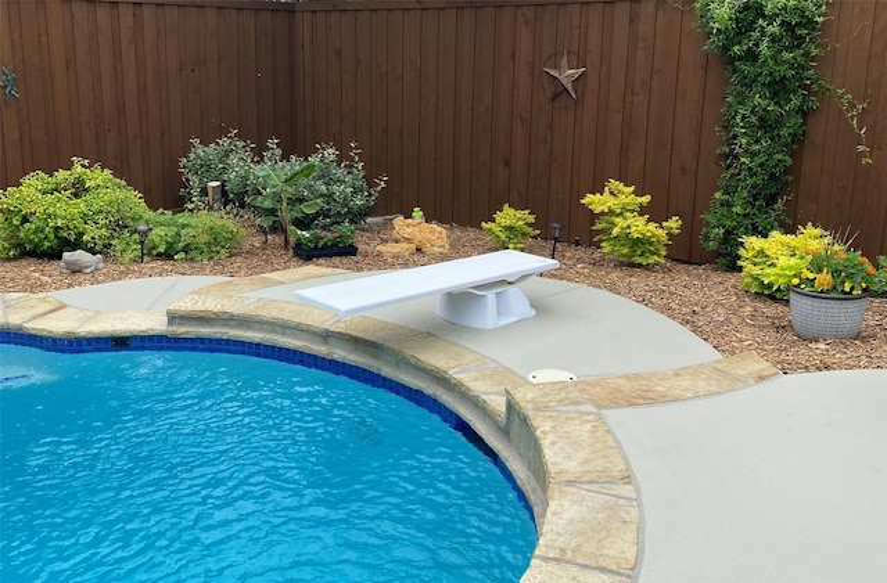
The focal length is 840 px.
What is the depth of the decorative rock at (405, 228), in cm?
774.2
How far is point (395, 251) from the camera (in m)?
7.453
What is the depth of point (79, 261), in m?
6.695
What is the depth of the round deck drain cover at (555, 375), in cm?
445.7
